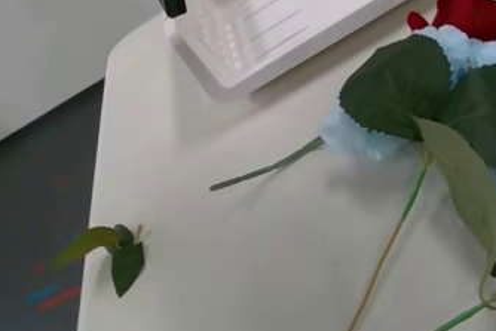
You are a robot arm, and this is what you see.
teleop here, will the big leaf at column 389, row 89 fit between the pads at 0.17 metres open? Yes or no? yes
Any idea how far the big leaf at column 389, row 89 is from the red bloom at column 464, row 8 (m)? 0.106
